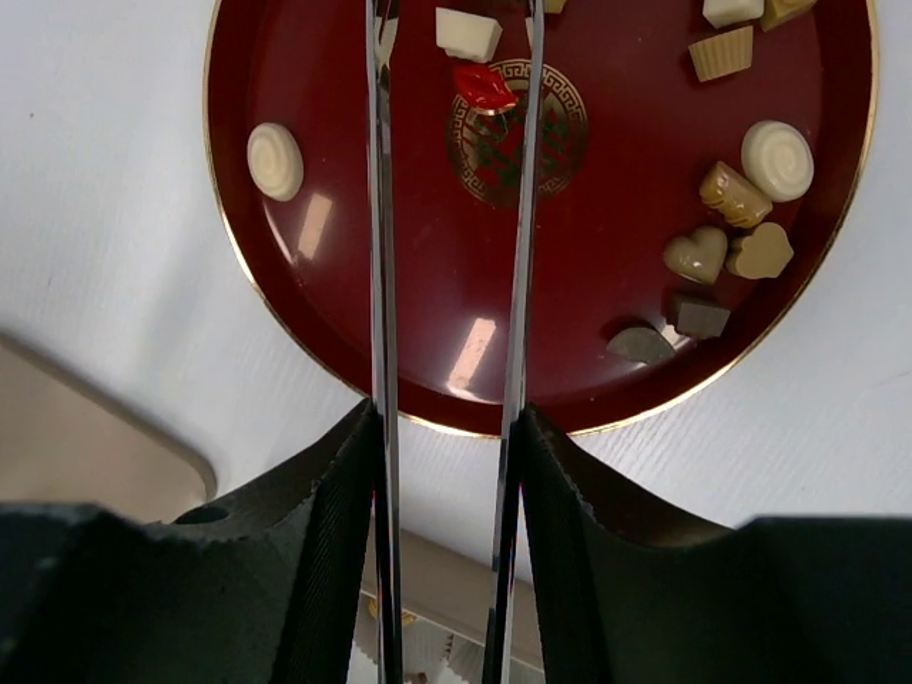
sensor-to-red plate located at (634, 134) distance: 26.5 centimeters.
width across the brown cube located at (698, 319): 2.5 centimeters.
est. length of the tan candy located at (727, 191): 3.1 centimeters.
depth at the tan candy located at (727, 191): 24.8 centimeters.
